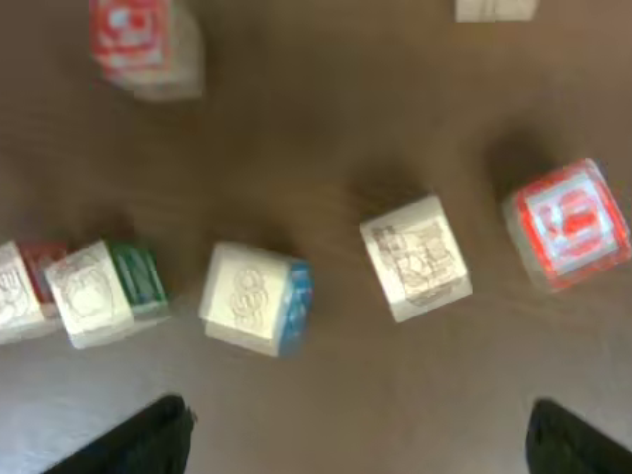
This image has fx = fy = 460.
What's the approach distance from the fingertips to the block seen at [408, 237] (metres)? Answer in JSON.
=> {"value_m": 0.078}
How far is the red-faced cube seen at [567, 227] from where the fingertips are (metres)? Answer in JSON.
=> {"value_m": 0.103}
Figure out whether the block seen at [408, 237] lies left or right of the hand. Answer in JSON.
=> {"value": "right"}
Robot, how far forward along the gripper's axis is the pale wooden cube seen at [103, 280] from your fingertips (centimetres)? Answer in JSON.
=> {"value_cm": 8.8}
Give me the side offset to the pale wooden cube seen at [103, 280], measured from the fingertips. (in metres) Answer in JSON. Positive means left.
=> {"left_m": 0.101}
